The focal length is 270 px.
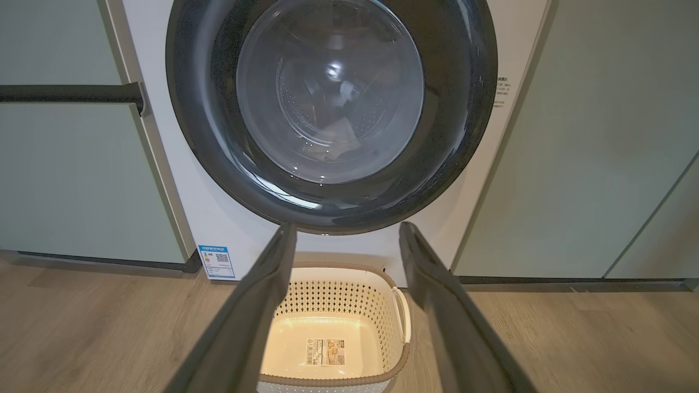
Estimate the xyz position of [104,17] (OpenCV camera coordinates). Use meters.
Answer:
(-0.347, -0.248, 0.359)

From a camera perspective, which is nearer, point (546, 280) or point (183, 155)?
point (183, 155)

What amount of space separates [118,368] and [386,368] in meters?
0.54

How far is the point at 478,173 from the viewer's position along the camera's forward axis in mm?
489

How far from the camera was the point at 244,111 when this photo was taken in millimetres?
445

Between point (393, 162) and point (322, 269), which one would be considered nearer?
point (393, 162)

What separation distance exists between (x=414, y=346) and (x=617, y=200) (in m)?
0.52

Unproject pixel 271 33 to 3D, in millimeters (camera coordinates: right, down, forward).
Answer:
(-112, -231, 386)

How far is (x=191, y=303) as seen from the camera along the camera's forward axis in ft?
2.14

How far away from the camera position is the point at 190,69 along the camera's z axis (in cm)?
37.4

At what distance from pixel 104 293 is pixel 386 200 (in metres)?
0.76

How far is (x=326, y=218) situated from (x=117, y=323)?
561mm

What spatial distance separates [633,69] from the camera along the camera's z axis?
38.6cm

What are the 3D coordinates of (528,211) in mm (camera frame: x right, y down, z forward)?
(368, 42, 539)

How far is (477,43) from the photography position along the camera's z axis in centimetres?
34.5

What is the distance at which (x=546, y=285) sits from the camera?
0.74 meters

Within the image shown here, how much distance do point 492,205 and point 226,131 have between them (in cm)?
51.3

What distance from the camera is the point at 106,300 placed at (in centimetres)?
64.5

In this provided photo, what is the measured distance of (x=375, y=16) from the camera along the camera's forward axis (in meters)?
0.36

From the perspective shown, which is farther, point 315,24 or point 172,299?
point 172,299

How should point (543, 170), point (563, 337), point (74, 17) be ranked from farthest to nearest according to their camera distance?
point (563, 337)
point (543, 170)
point (74, 17)

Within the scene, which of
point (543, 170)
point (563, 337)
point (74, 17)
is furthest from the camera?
point (563, 337)

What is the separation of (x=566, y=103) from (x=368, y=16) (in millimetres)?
343
